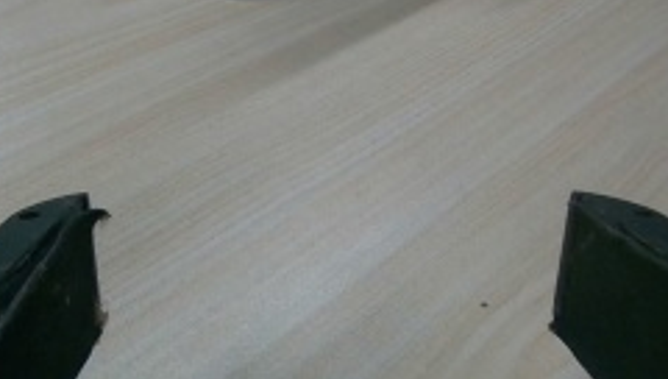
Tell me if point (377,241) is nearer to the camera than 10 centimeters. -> no
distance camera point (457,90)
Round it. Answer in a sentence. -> From where the picture was taken, point (457,90) is about 22 centimeters away.
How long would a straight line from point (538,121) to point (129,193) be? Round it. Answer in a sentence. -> The distance of point (538,121) from point (129,193) is about 14 centimeters.
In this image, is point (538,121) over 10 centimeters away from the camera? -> yes
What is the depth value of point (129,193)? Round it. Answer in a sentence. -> Relative to the camera, point (129,193) sits at a depth of 16 centimeters.
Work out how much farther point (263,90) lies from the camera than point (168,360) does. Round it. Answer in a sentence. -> Subtracting the depth of point (168,360) from that of point (263,90) gives 6 centimeters.
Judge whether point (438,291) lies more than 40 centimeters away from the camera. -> no
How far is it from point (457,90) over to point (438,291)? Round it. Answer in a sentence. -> The 3D distance between point (457,90) and point (438,291) comes to 8 centimeters.
